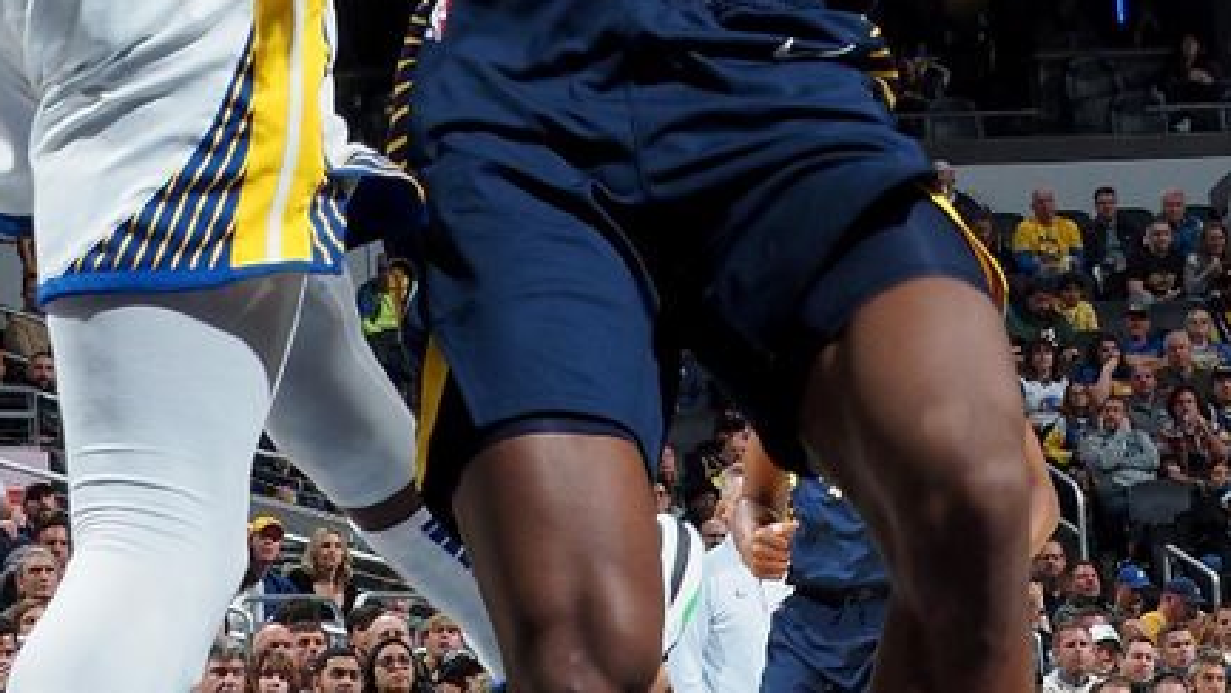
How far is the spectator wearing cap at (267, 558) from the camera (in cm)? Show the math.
Edge pixels: (266, 514), (264, 591)
Physical size: about 34.2 cm
Size in pixels = sqrt((266 - 264)^2 + (591 - 514)^2) = 77 px
Focal length: about 3140 px
Depth = focal length * physical size / size in pixels = 3140 * 34.2 / 77 = 1394.6 cm
